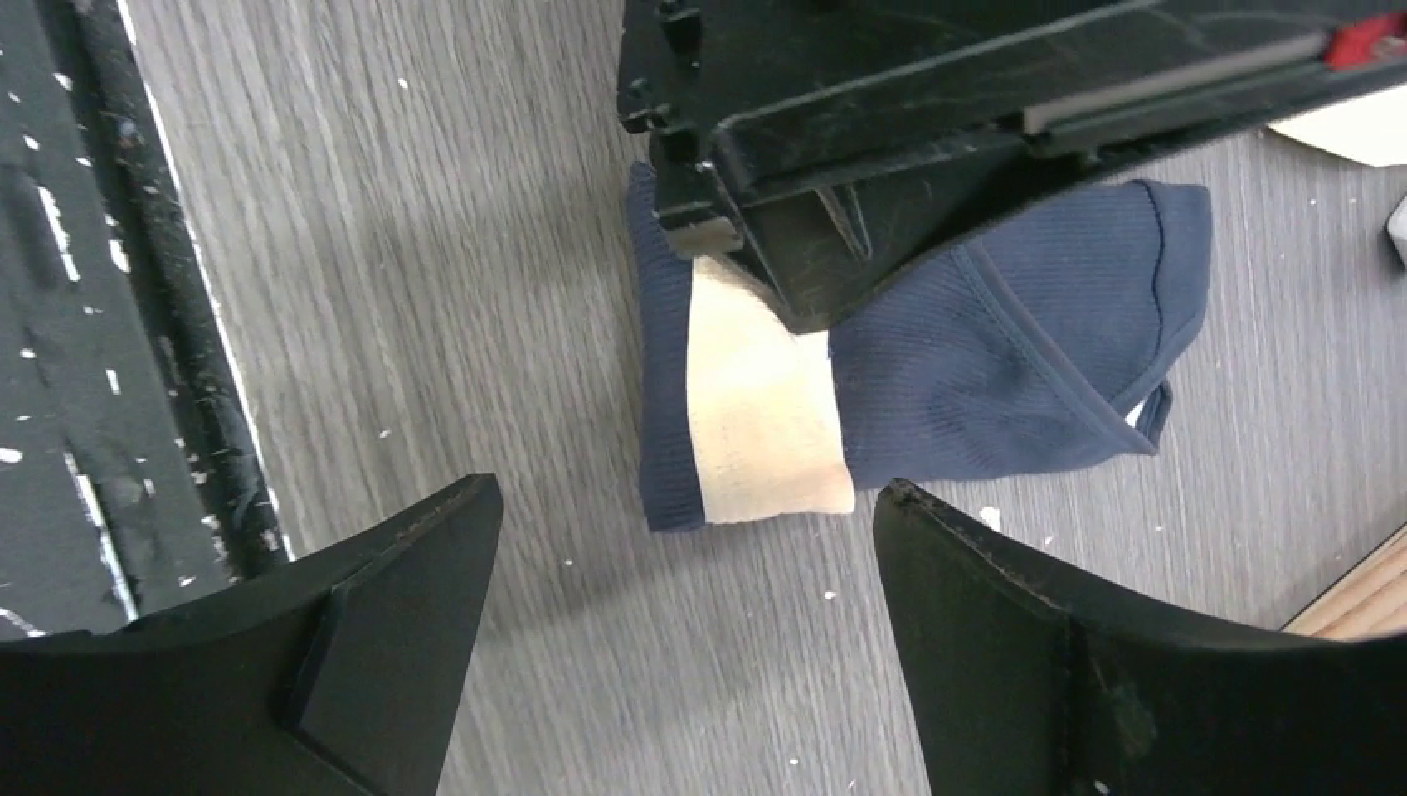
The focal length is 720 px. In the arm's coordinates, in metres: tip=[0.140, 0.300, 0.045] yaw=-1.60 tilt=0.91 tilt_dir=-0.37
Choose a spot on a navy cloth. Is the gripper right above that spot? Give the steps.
Navy cloth: pixel (999, 360)
Where the gripper would land: (665, 488)
Gap right in the image ≈ 0.094 m
Gap up in the image ≈ 0.029 m
Image right, in the arm's axes = (cos(yaw), sin(yaw)) = (cos(-1.60), sin(-1.60)) = (-0.029, -1.000)
Image up, in the arm's axes = (-sin(yaw), cos(yaw)) = (1.000, -0.029)
Move = gap right × image right + gap up × image up = 0.094 × (-0.029, -1.000) + 0.029 × (1.000, -0.029) = (0.026, -0.095) m
Goal = tip + move = (0.140, 0.300) + (0.026, -0.095) = (0.166, 0.205) m
Length of the move = √(0.026² + (-0.095)²) = 0.098 m
Lined up (within 0.02 m)? 0.098 ≥ 0.02, so no
